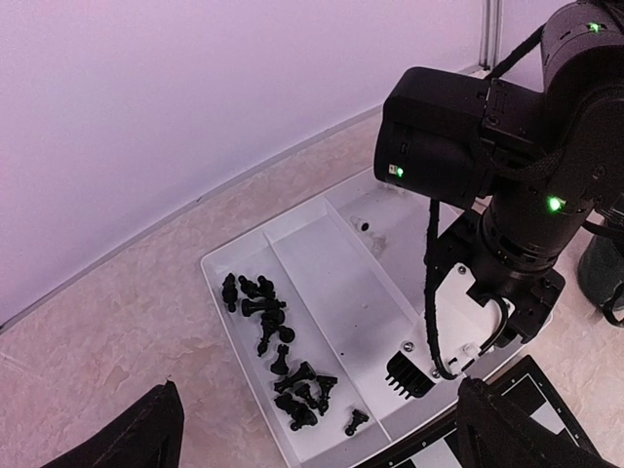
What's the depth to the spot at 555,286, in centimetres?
Somewhere near 20.9 centimetres.
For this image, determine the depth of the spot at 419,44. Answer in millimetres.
That's 524 millimetres.
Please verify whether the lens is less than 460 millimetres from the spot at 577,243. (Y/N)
Y
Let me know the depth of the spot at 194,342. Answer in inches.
That's 13.9 inches.
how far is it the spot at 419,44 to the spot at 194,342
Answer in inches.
It's about 22.9 inches.
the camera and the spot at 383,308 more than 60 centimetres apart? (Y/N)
N
